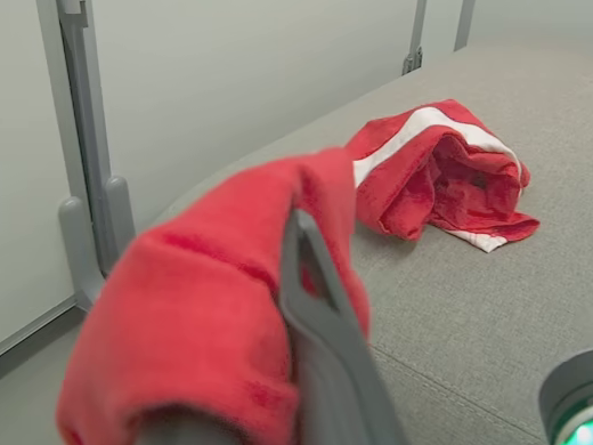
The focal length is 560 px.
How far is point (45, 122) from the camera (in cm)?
70.9
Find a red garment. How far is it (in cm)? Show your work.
Pixel: (439, 174)
Opposite edges: (424, 105), (451, 233)
Apparent size = √((451 − 424)² + (233 − 105)²) = 131 px
True size ≈ 11.8 cm
Distance from the camera = focal length × true size / apparent size = 560 × 11.8 / 131 = 50.4 cm
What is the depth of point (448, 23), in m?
1.547
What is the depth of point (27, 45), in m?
0.655
